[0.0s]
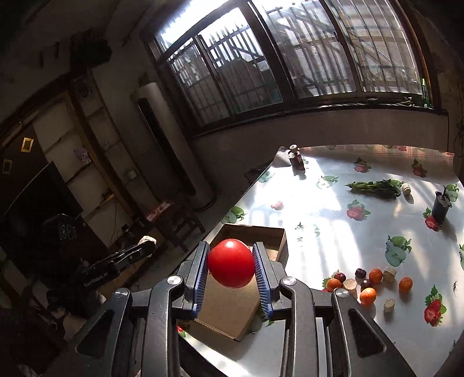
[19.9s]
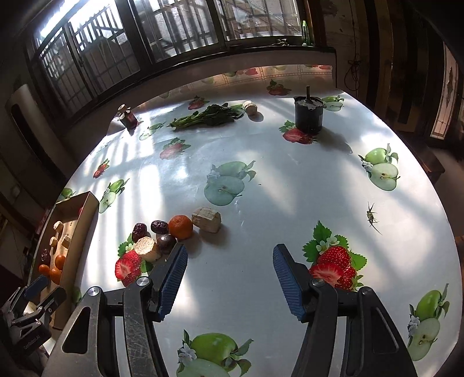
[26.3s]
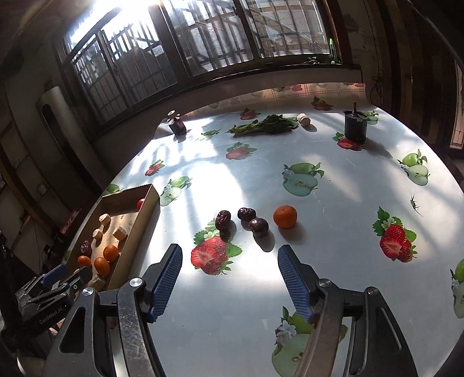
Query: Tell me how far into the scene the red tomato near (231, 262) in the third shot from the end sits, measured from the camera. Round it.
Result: Roughly 10 centimetres.
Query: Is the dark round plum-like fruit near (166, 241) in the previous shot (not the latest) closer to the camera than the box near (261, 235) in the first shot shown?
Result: Yep.
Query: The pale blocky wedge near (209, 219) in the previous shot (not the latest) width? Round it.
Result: Roughly 4 centimetres.
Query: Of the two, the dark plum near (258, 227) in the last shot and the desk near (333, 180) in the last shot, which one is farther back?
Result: The desk.
